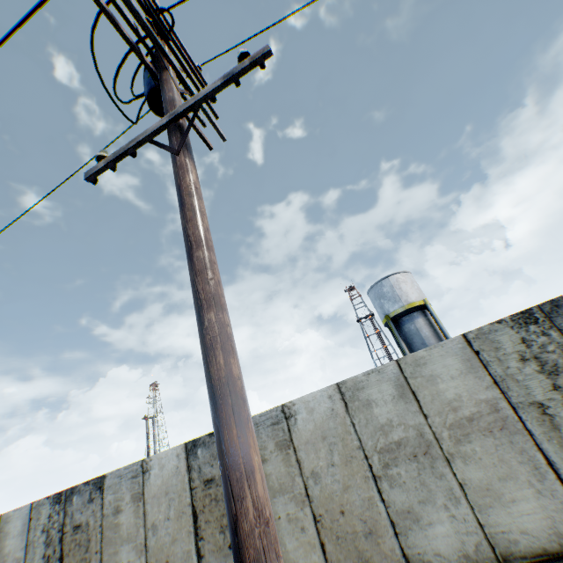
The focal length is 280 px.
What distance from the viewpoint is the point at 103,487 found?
21.8 ft

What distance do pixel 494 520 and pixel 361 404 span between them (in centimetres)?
226

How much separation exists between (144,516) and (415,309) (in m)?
21.2

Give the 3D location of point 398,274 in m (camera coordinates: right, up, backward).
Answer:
(9.82, 0.63, -23.53)

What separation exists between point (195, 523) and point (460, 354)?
5.96 metres

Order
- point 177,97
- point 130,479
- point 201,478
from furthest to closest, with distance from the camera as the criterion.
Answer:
point 130,479 → point 201,478 → point 177,97

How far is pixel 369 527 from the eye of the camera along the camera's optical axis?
448 centimetres

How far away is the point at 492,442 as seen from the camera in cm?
430

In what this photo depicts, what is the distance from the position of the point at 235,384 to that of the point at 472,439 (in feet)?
15.4

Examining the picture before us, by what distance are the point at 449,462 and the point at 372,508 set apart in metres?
1.45

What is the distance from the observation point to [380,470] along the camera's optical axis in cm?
471

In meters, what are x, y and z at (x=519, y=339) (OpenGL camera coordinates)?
(3.93, -0.97, -4.65)

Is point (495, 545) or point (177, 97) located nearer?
point (177, 97)

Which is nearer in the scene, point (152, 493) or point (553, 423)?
point (553, 423)

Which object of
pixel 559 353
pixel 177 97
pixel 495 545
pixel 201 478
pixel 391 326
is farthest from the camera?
pixel 391 326

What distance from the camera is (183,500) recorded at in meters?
5.79

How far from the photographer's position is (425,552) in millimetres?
4133

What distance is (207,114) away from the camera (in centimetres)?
414

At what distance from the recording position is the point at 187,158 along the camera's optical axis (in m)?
2.61

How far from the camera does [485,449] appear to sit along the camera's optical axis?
4305mm

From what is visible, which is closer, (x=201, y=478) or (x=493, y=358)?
(x=493, y=358)

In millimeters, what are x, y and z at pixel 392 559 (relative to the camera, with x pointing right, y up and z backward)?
(1675, -4179, -4238)

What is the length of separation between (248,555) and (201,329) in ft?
3.59
